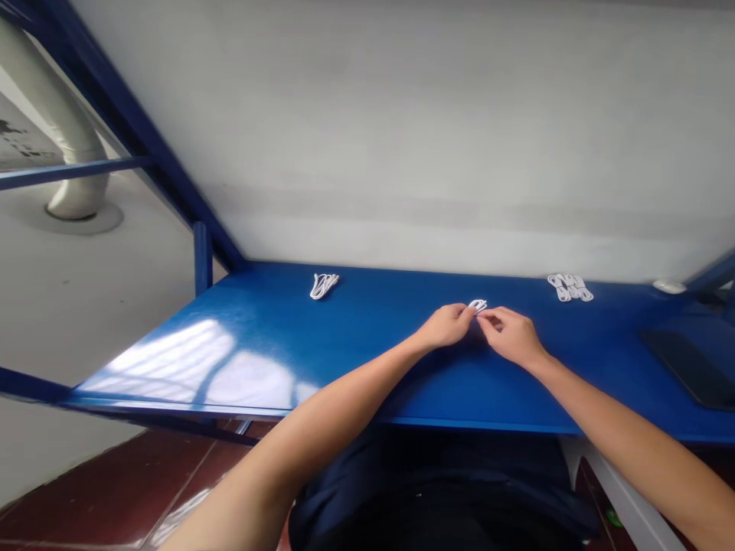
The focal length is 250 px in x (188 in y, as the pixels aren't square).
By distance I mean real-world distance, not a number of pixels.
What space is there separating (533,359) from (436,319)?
15.3cm

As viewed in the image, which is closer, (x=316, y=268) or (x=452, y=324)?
(x=452, y=324)

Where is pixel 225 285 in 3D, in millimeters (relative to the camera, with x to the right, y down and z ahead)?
(-309, 31, 651)

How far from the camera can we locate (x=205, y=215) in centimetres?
60.8

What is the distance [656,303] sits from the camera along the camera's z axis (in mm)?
437

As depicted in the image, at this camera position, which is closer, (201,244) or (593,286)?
(593,286)

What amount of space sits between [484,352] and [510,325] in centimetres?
6.8

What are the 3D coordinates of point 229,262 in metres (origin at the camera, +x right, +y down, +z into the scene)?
(-0.322, -0.042, 0.698)

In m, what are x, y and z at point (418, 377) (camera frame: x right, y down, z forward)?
(0.073, 0.189, 0.336)

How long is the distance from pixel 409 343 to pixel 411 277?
0.281 meters

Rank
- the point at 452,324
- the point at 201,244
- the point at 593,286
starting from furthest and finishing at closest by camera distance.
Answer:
the point at 201,244 > the point at 593,286 > the point at 452,324

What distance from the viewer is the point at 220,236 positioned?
25.47 inches

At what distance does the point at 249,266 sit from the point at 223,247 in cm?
7.9

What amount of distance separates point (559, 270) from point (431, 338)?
1.419 ft

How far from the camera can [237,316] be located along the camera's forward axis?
0.545m

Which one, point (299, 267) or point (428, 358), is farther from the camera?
point (299, 267)

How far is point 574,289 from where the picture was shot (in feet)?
1.555

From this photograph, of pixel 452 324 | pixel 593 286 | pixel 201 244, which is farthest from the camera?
pixel 201 244

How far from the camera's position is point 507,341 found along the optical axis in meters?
0.319

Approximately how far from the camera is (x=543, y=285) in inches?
20.03

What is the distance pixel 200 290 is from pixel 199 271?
5.8 cm

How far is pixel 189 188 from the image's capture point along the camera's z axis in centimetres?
56.0

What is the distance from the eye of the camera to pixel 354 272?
615 mm
